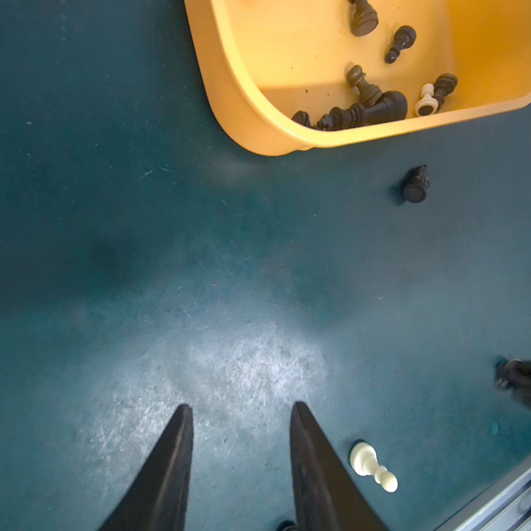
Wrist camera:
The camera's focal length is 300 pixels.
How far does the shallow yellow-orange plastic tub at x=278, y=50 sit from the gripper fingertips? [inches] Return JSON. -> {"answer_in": 8.1}
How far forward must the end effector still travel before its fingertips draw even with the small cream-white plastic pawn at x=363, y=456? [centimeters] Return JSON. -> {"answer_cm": 7.3}
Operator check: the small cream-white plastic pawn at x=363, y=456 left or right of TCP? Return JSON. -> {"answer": "right"}
